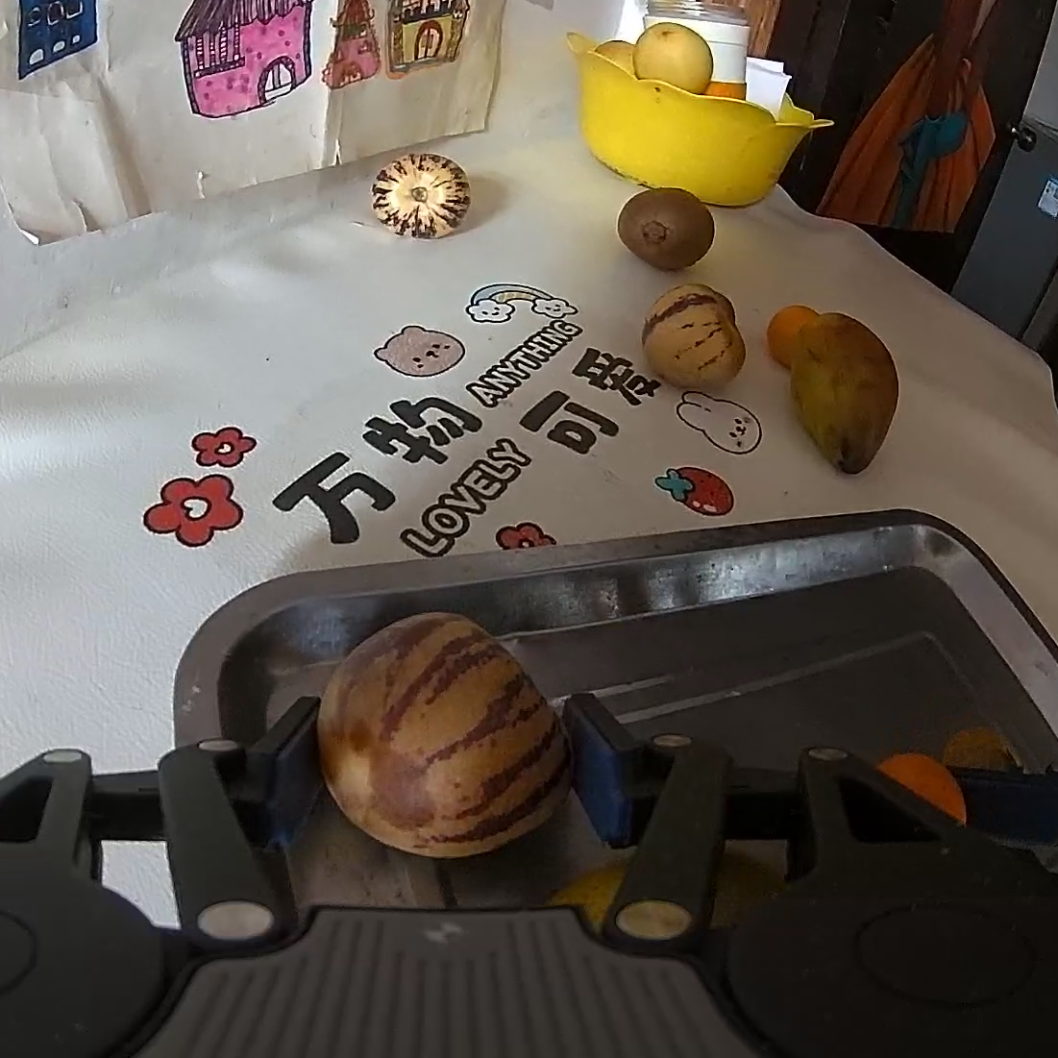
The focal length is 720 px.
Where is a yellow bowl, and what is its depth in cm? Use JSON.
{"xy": [679, 131], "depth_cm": 42.3}
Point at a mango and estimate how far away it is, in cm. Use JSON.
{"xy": [844, 388], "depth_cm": 26.7}
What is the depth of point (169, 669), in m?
0.180
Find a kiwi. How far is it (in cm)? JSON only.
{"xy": [664, 227], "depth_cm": 36.3}
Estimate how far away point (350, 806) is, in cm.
12.7
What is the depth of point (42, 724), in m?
0.161
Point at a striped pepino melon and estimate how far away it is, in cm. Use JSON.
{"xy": [443, 729], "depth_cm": 12.1}
